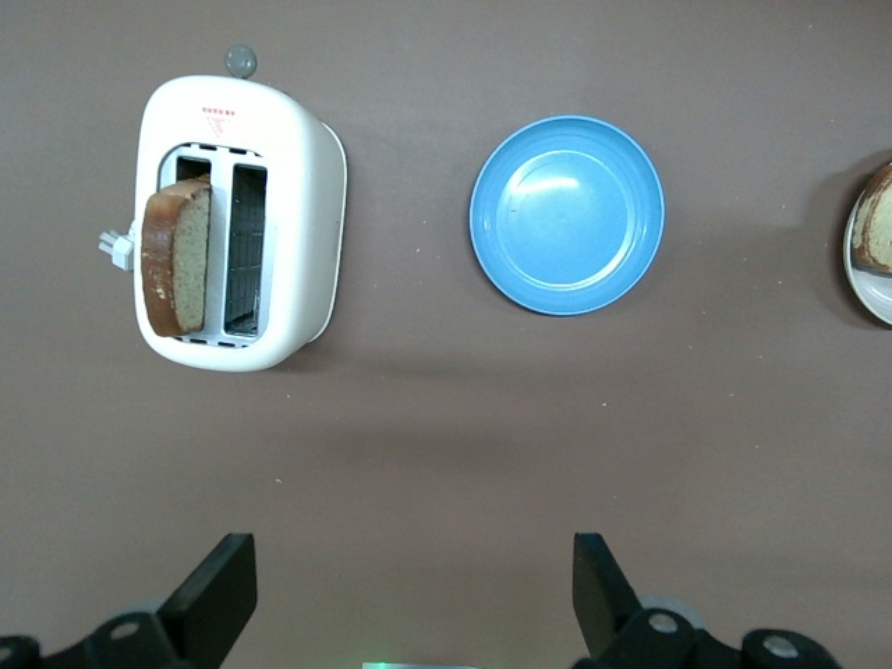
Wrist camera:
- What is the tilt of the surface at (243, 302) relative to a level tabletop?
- 90°
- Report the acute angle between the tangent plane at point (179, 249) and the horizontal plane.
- 90°
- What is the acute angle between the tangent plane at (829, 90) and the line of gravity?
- 90°
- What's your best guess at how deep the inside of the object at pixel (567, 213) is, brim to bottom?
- 0.017 m
